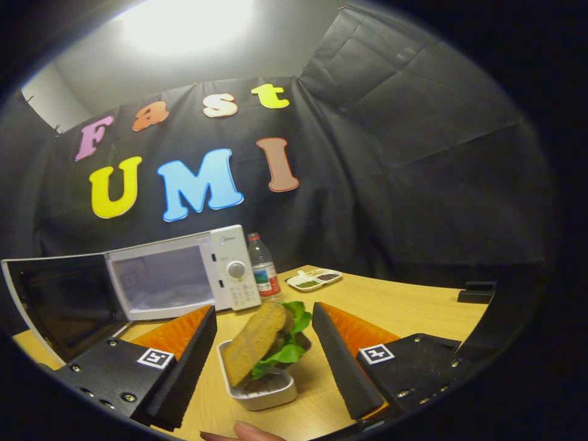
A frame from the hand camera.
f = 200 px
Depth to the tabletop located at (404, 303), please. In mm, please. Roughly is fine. 295 millimetres.
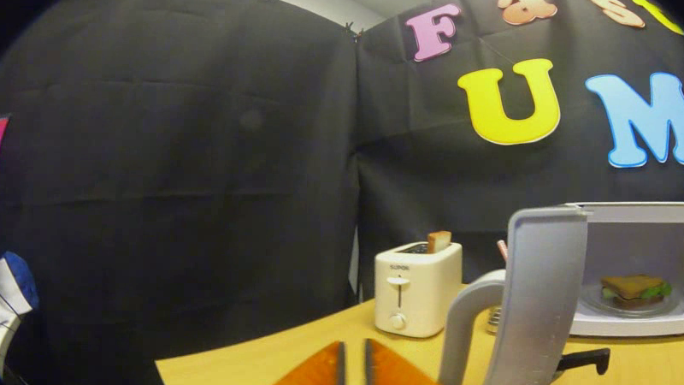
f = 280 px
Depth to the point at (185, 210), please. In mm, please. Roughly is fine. 694 millimetres.
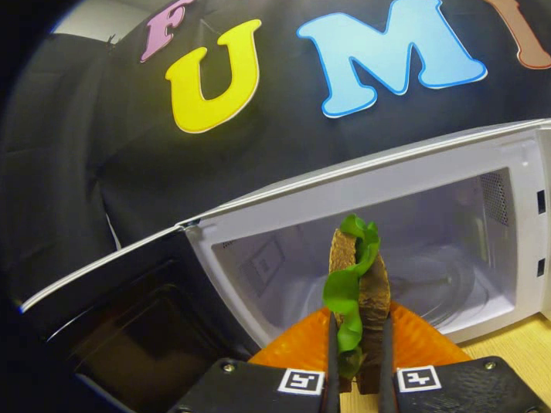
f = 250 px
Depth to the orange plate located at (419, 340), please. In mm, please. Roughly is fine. 79 millimetres.
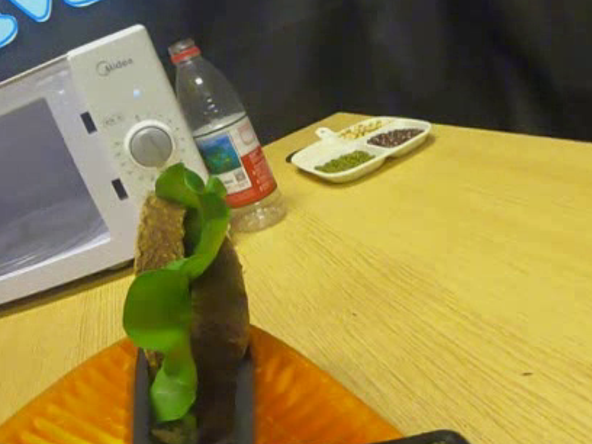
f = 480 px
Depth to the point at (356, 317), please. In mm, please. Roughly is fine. 286 millimetres.
